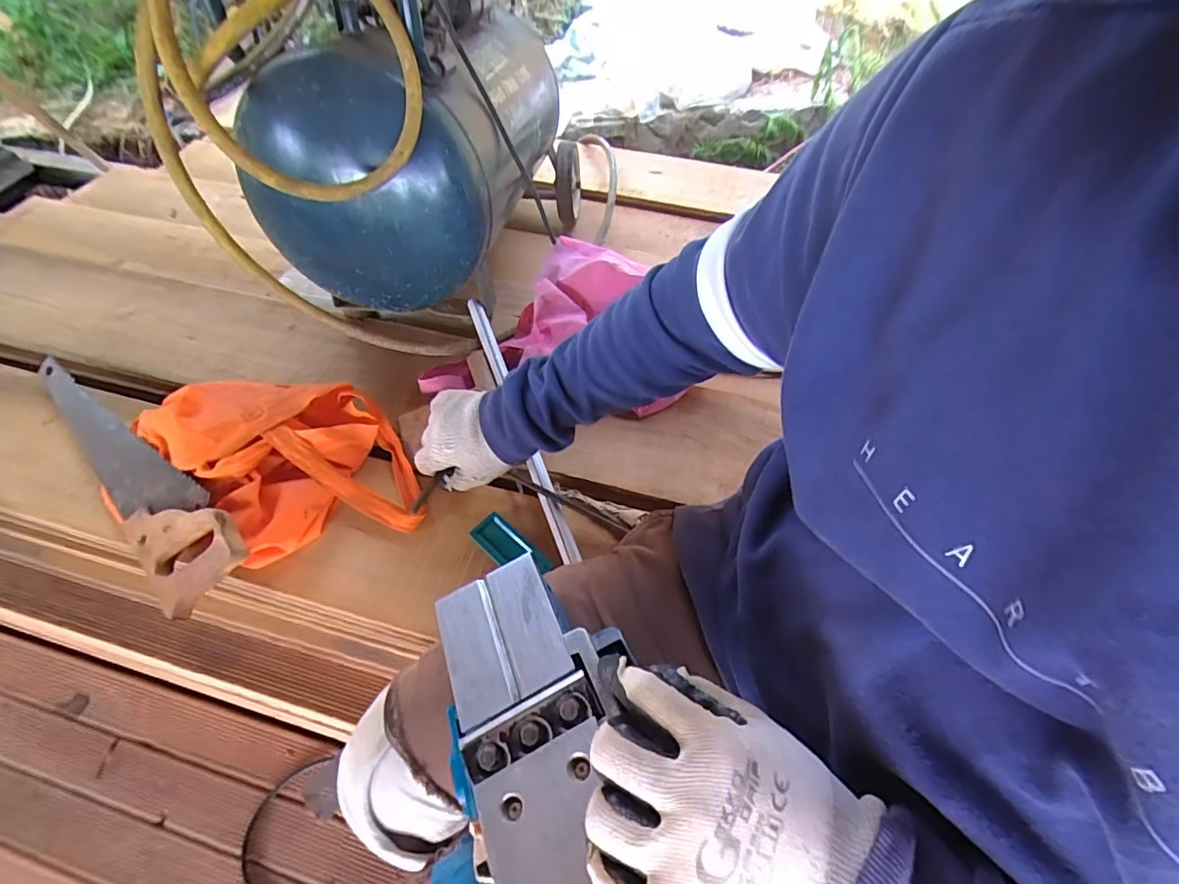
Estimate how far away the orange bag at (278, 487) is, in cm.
61.2
